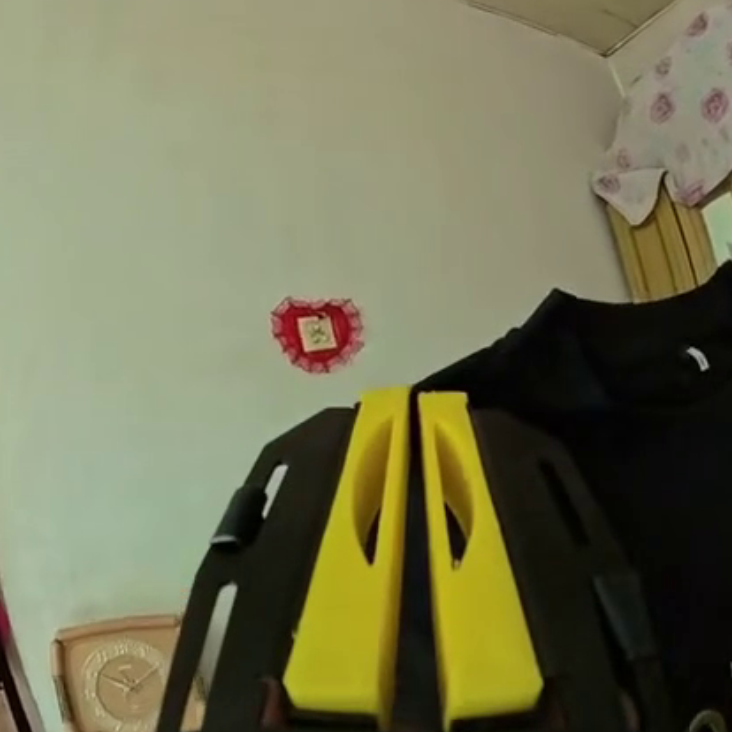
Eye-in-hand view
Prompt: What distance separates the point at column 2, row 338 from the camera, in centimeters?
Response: About 123.5cm.

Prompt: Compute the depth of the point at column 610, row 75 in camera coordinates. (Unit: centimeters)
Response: About 236.9cm.

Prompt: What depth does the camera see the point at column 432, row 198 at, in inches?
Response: About 70.0in.

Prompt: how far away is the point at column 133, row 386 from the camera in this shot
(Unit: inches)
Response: About 52.6in.

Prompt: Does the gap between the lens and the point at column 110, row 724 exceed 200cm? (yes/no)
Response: No.

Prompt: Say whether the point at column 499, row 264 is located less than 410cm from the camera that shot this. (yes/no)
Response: Yes.

